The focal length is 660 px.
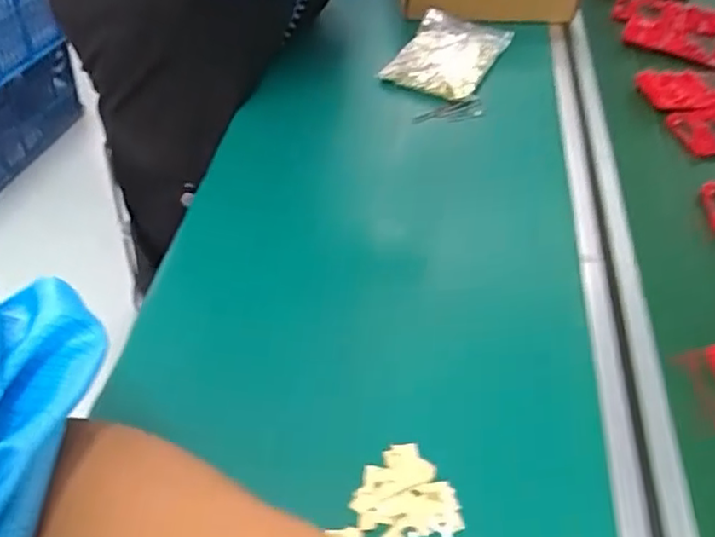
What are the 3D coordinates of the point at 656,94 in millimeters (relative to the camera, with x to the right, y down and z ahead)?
(309, -180, 678)

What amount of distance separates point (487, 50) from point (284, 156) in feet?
0.800

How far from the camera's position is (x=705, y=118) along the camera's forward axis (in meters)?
0.629

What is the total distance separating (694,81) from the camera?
0.673m

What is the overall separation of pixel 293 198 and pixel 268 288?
138mm

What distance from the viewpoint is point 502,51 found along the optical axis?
70.7 centimetres

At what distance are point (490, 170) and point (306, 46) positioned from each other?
0.789ft

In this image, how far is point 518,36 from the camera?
73.7 cm

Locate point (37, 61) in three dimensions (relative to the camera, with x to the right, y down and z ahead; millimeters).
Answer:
(-732, -472, 1498)

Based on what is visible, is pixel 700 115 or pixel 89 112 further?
pixel 89 112

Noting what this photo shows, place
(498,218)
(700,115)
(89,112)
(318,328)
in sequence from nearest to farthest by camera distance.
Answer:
1. (700,115)
2. (498,218)
3. (318,328)
4. (89,112)

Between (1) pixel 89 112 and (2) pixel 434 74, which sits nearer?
(2) pixel 434 74

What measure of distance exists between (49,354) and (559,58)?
65.0 centimetres

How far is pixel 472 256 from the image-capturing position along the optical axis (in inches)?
30.05

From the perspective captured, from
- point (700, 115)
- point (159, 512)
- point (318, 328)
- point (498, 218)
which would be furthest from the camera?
point (318, 328)

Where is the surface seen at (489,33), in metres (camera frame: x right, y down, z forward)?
(0.146, -0.260, 0.726)

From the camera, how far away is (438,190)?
71.0cm

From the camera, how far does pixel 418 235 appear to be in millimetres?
756

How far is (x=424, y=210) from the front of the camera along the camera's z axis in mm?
735

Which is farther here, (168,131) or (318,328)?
(318,328)

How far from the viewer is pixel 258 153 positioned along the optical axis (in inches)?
28.01

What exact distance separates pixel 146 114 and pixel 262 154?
0.132m

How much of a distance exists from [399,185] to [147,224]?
277 mm
